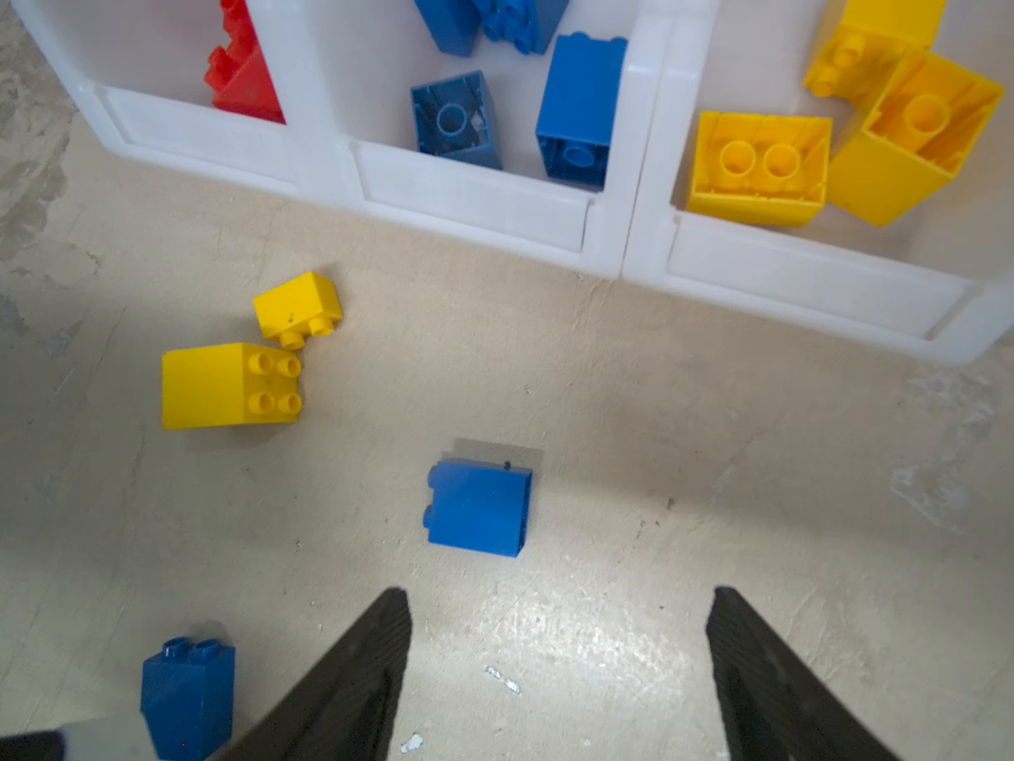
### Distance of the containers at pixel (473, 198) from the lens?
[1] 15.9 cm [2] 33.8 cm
[1] 15.9 cm

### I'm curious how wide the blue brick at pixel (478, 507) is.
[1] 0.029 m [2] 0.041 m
[2] 0.041 m

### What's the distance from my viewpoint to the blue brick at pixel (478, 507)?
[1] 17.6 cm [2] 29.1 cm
[1] 17.6 cm

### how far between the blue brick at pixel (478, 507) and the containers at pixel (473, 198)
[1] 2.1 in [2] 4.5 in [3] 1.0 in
[2] 4.5 in

